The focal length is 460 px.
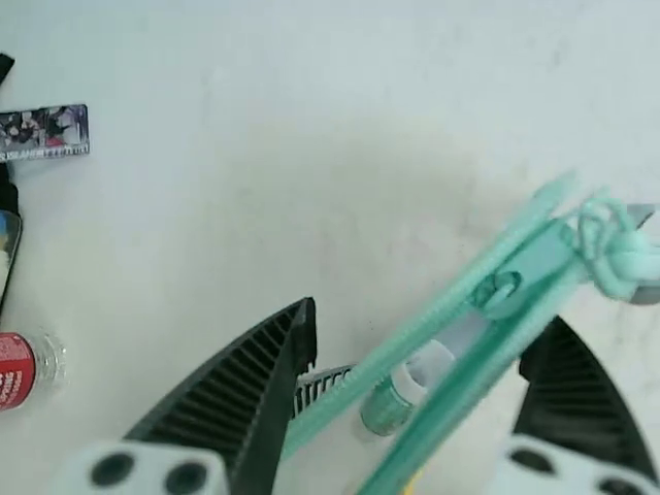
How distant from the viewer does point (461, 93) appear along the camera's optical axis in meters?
0.335

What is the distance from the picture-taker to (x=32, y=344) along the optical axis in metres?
0.395

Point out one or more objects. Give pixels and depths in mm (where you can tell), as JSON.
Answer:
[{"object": "printed strip", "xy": [47, 132], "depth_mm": 444}, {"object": "teal cord", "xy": [614, 242]}, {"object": "teal zipper", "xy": [485, 294]}]

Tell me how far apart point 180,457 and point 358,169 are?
29.4 cm

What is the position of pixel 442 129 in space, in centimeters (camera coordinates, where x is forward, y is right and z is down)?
(33.6, 7.5, -8.5)

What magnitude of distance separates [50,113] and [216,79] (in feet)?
0.573

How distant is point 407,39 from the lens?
1.163 ft

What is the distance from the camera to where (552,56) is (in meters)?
0.318

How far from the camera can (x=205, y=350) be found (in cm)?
36.7

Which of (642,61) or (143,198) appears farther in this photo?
(143,198)

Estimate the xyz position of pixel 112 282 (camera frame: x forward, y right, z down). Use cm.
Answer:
(40.5, -19.7, 3.0)

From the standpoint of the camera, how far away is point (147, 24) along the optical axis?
438 millimetres

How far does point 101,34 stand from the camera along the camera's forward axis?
0.455m

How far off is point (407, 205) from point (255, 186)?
0.127 meters

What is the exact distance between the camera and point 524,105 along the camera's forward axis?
319mm

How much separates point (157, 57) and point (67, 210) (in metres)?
0.165

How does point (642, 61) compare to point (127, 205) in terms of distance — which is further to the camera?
point (127, 205)
